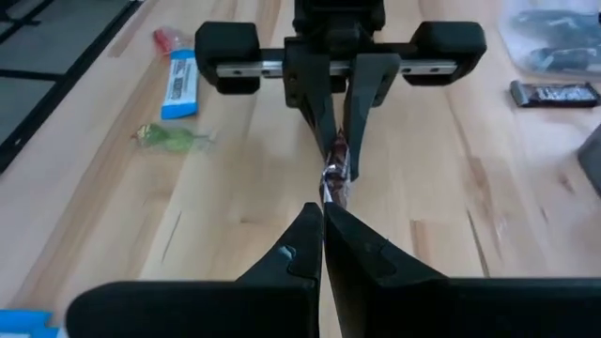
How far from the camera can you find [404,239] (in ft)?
0.691

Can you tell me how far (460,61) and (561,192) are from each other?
0.133 m

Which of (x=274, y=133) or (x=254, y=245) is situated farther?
(x=274, y=133)

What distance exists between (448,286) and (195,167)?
0.233m

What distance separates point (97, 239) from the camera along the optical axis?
20.9cm

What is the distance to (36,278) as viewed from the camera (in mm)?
193

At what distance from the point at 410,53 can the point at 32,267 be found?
11.32 inches

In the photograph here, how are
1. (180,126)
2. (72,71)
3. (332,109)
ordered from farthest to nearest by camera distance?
1. (72,71)
2. (180,126)
3. (332,109)

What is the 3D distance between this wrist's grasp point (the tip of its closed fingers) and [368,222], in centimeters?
11.8

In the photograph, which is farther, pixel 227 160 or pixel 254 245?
pixel 227 160

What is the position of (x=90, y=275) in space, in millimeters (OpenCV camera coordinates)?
(-134, 70, 195)

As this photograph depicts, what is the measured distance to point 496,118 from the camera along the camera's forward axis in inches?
11.08

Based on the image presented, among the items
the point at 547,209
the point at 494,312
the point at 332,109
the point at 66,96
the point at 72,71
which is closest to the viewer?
the point at 494,312

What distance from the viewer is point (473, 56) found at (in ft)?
0.651

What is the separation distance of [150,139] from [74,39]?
217.8cm

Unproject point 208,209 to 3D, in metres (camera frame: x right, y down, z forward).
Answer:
(-0.066, 0.031, 0.224)

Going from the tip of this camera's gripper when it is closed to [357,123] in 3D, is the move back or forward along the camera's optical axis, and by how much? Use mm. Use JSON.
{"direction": "forward", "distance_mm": 82}

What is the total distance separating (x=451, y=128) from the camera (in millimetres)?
274

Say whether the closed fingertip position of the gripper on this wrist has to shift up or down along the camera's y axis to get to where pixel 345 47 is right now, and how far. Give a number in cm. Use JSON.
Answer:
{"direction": "up", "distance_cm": 9.7}

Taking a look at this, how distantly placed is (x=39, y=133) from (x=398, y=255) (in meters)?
0.323

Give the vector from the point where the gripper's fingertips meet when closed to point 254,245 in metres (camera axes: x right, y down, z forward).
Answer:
(-0.041, 0.035, 0.098)

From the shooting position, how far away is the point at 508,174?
0.244 meters

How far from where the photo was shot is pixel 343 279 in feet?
0.264

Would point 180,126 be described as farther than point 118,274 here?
Yes

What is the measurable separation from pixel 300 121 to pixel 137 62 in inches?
7.79

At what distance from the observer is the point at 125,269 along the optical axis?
197mm

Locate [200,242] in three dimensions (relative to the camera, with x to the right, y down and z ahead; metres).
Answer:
(-0.067, 0.052, 0.209)
